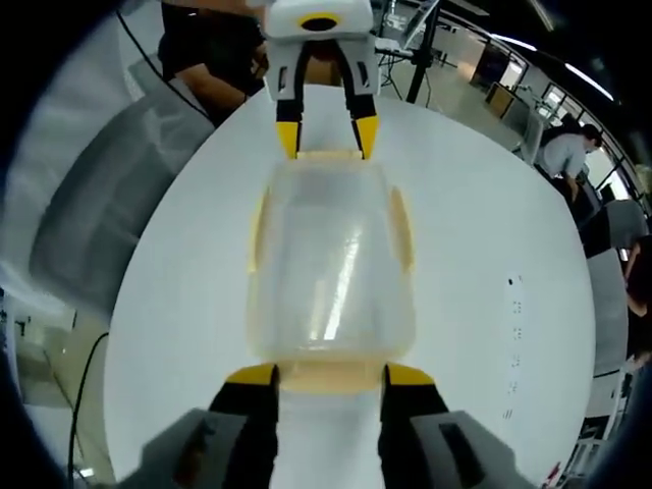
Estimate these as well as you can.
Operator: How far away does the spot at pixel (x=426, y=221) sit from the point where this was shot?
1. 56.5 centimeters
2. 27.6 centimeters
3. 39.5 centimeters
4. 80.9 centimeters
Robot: 2
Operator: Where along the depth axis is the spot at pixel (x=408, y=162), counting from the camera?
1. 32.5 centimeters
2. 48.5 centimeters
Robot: 1
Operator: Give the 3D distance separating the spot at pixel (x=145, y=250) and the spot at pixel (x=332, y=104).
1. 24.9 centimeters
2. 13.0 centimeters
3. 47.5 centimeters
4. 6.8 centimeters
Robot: 3
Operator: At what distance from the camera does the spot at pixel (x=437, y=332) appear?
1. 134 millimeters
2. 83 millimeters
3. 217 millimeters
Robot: 3
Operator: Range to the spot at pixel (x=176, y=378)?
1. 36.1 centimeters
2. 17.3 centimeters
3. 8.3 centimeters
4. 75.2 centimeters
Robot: 2
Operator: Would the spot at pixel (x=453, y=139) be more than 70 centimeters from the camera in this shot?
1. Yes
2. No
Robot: 2
